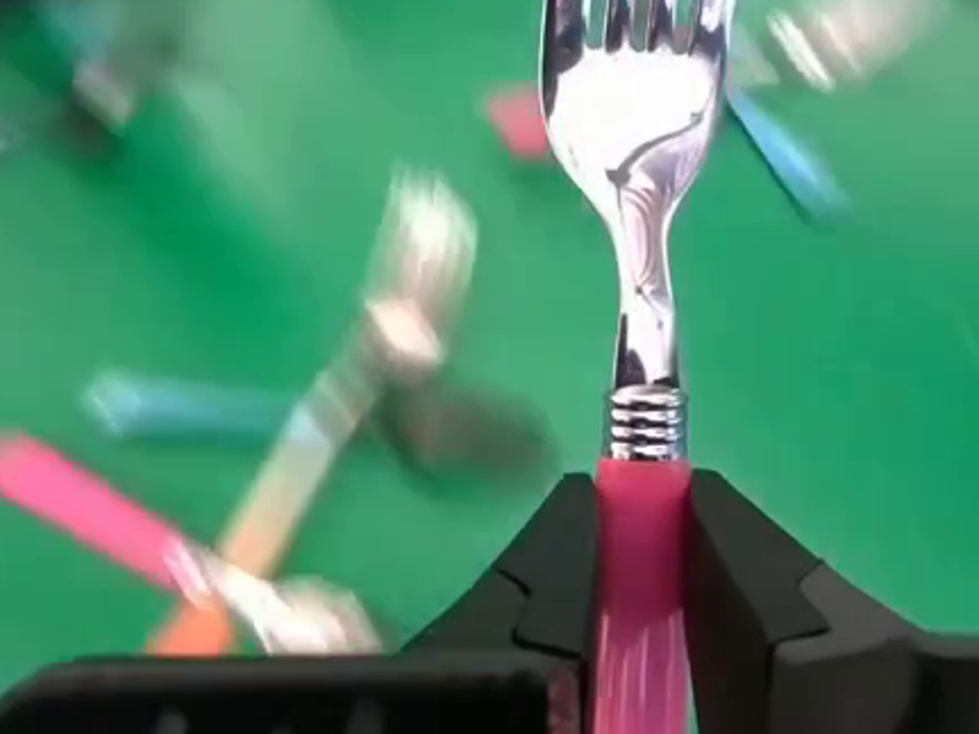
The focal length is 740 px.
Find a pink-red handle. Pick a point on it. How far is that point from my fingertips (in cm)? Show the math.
Where the fingertips would meet: at (627, 508), depth ≈ 10.9 cm
Pink-red handle: at (28, 471), depth ≈ 26.3 cm
Ahead = object depth - fingertip depth = 26.3 - 10.9 = 15.4 cm
Right of the fingertips ≈ -20.1 cm
Down from the fingertips ≈ 1.4 cm
Distance = √(ahead² + right² + down²) = √(15.4² + (-20.1)² + 1.4²) = 25.4 cm
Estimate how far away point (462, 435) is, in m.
0.247
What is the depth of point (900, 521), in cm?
21.0
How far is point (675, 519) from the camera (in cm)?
9.4
